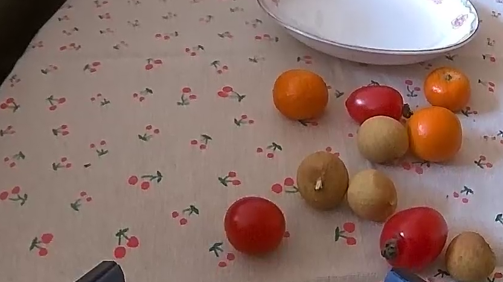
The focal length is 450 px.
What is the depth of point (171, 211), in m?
0.242
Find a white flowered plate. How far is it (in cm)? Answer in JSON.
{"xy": [360, 9], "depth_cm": 38.3}
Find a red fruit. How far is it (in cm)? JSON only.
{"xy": [366, 102], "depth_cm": 27.5}
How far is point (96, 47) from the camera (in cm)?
34.6
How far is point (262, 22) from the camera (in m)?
0.374
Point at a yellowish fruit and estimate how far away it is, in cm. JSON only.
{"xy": [373, 199], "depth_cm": 22.4}
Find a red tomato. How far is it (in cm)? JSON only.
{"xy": [252, 222], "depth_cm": 21.2}
